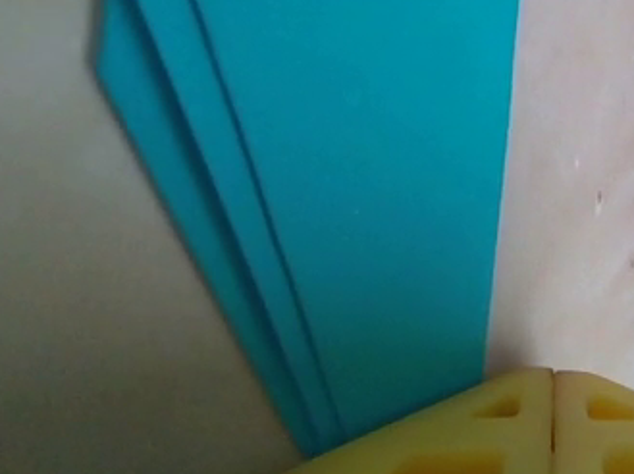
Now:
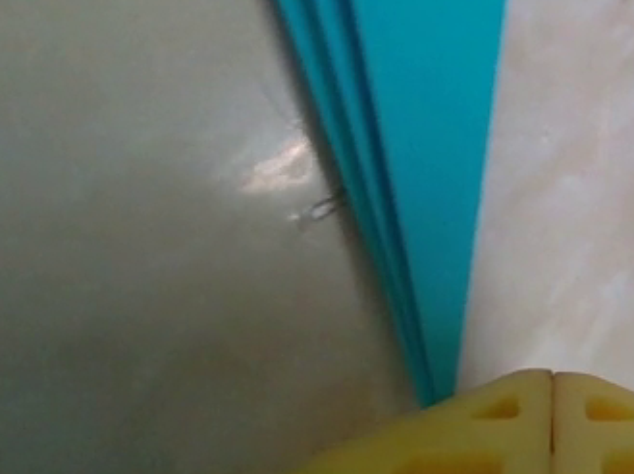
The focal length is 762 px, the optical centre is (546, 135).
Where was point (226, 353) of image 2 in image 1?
out of view
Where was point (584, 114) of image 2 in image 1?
hidden
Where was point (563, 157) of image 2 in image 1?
hidden
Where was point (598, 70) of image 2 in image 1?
[608, 340]
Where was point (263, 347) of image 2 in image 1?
out of view
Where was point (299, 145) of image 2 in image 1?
out of view
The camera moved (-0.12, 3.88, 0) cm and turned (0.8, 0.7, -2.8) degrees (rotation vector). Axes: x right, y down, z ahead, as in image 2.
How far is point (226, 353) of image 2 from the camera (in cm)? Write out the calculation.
Same point in image 1: out of view, so can't triangulate
Estimated depth ≈ 7.4 cm
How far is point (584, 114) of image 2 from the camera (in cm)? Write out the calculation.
Same point in image 1: hidden, so can't triangulate
Estimated depth ≈ 10.4 cm
